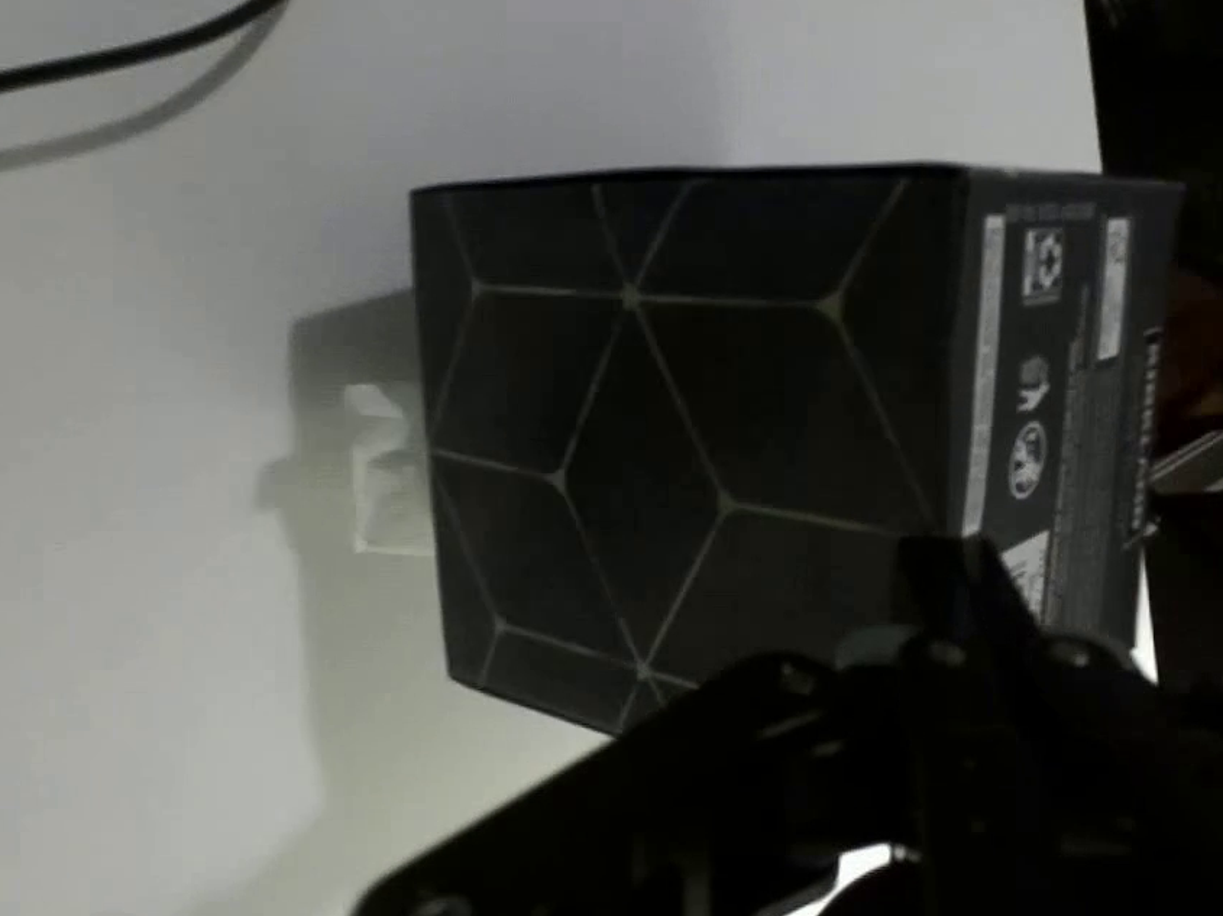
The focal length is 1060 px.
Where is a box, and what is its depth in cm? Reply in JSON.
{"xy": [682, 408], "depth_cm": 19.5}
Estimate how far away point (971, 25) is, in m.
0.33
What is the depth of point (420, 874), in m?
0.09
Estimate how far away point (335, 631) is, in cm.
29.9
